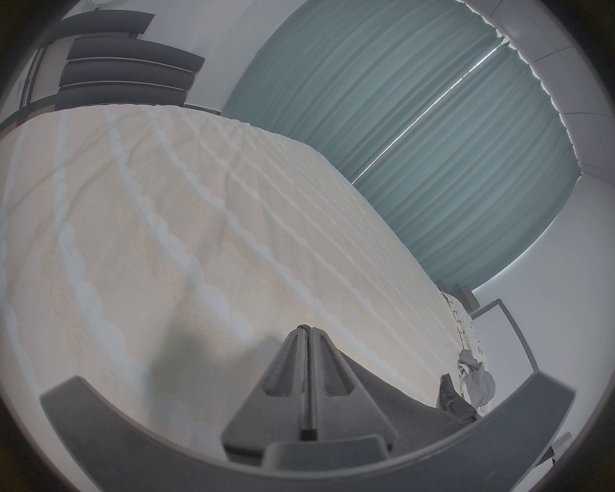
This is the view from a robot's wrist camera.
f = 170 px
> Point (235, 325) and point (248, 169): which is further from the camera? Tell me briefly.
Point (248, 169).
> Is point (432, 243) farther from the camera than point (194, 141)? True or false?
true
> Determine the additional camera distance of point (383, 247) over point (202, 268). In cm, please. Tell me briefly.
Point (383, 247) sits 44.7cm further back.
> How distant is point (432, 243) from point (202, 268)? In cm, please. Tell me briefly.
It comes to 164.9cm.
> Find the distance between point (406, 292) and the camera. In cm, please. Tell me briefly.
45.1cm or so.
